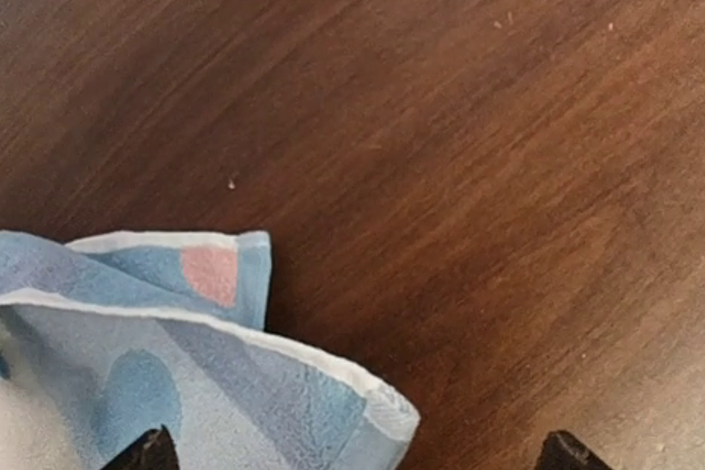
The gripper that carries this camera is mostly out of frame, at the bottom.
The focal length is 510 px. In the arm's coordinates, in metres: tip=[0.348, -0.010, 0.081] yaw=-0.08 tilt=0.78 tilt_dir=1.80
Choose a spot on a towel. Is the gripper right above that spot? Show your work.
Towel: pixel (50, 350)
Going straight down, the gripper lands at: (381, 448)
Error right in the image ≈ -0.145 m
Error up in the image ≈ 0.017 m
Image right, in the arm's axes = (cos(yaw), sin(yaw)) = (cos(-0.08), sin(-0.08)) = (0.997, -0.080)
Image up, in the arm's axes = (-sin(yaw), cos(yaw)) = (0.080, 0.997)
Move = error right * image right + error up * image up = -0.145 * (0.997, -0.080) + 0.017 * (0.080, 0.997) = (-0.143, 0.029) m
Goal = tip + move = (0.348, -0.010) + (-0.143, 0.029) = (0.205, 0.019) m
Distance to move = sqrt((-0.143)^2 + 0.029^2) = 0.146 m
Lined up (within 0.02 m)? 0.146 >= 0.02, so no
